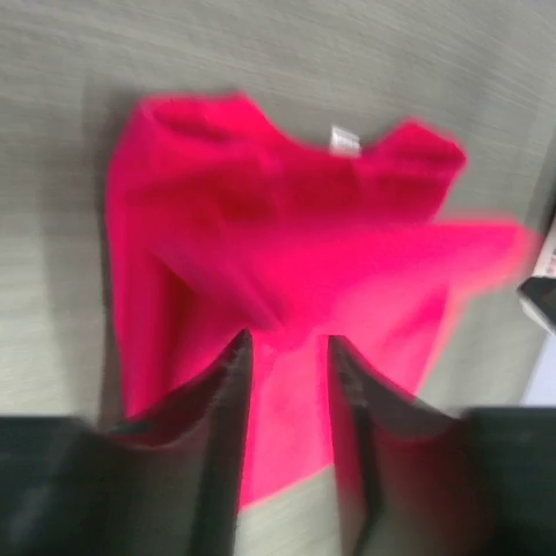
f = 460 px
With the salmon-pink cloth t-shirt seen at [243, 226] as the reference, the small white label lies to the right in the picture.
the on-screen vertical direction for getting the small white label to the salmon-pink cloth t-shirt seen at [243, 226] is down
